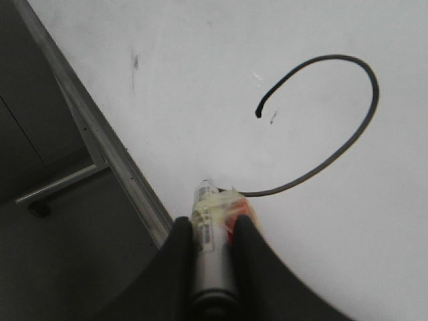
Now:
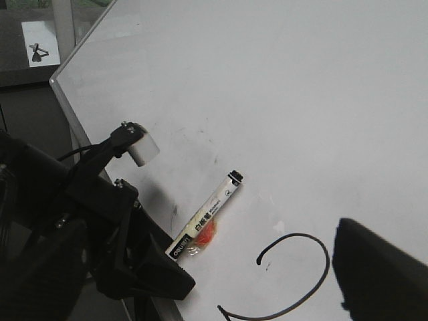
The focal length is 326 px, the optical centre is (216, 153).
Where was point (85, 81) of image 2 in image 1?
out of view
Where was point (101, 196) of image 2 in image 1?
moved
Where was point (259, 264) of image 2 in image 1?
[259, 117]
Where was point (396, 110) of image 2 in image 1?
out of view
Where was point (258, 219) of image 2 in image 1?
[255, 51]
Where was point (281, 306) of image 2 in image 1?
[295, 171]
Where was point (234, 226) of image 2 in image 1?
[219, 69]
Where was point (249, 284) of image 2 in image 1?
[247, 147]
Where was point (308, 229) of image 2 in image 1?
[339, 48]
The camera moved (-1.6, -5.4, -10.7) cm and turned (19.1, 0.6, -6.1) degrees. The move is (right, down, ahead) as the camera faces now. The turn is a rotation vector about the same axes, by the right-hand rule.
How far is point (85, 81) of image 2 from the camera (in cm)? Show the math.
Same point in image 1: out of view, so can't triangulate
Depth ≈ 64.8 cm
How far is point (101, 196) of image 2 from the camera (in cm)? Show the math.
Same point in image 1: it moved, so can't triangulate
Depth ≈ 26.6 cm
